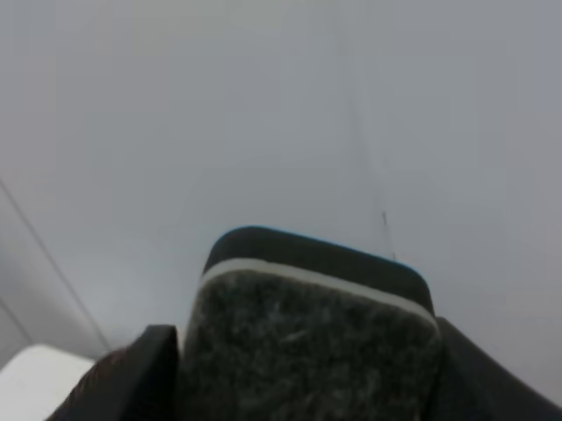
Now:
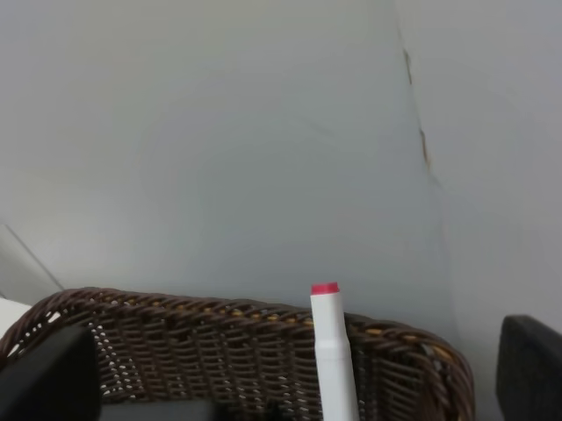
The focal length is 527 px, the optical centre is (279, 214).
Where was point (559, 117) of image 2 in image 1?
[479, 223]
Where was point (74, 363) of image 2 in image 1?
on the gripper
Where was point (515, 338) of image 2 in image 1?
on the gripper
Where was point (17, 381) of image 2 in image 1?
on the gripper
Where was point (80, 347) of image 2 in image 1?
on the gripper
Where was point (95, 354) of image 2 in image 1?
on the gripper
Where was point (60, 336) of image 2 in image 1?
on the gripper
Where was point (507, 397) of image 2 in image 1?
on the gripper
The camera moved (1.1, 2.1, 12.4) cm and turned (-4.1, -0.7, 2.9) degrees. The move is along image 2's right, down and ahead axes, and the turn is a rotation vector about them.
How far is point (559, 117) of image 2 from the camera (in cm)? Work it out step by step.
Same point in image 1: (479, 223)
Lens distortion: small
Without the rotation = (479, 223) rotated by (4.1, 0.7, -2.9) degrees = (486, 175)
Shift in x = 486 − 559 = -73 px
Pixels from centre = 486 − 279 = 207 px
Depth = (focal length × move right − pixels from centre × move ahead) / shift = (527 × 1.1 − 207 × 12.4) / (-73) = (579.7 − 2566.8) / (-73) = -1987.1 / (-73) = 27.2 cm
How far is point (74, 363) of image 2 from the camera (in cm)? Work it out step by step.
Same point in image 1: it moves with the camera, so can't triangulate
Estimated depth ≈ 10.6 cm
